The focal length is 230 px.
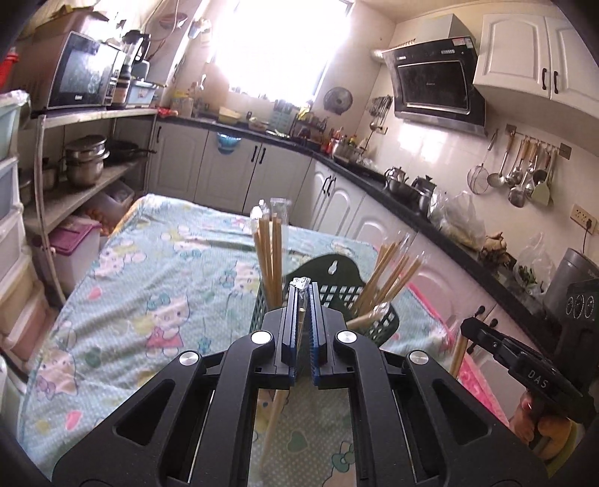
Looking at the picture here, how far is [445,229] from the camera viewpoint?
63.6 centimetres

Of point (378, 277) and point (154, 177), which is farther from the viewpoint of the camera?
point (154, 177)

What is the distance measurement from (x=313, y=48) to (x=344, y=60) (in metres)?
0.341

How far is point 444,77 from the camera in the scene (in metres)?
0.933

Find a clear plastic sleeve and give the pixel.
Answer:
[275,416]

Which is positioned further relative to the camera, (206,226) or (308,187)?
(308,187)

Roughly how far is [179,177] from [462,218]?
1762mm

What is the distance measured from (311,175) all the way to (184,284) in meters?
1.495

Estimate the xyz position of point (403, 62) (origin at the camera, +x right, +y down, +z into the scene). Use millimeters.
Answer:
(747, -1263, 1168)

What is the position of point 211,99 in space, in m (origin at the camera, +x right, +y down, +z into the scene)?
(-0.792, -1.265, 1.710)

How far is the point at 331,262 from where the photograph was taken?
10.95 inches

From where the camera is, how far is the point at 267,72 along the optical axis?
1.821 metres

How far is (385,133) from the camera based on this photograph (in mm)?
1794

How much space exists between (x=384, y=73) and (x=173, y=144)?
2.138 m

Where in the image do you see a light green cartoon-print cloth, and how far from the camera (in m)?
(176, 270), 0.370 m

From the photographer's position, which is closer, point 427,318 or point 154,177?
point 427,318

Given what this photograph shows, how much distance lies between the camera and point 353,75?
1.919 meters

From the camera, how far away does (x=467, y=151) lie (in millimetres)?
1031

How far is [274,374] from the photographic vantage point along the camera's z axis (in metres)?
0.065
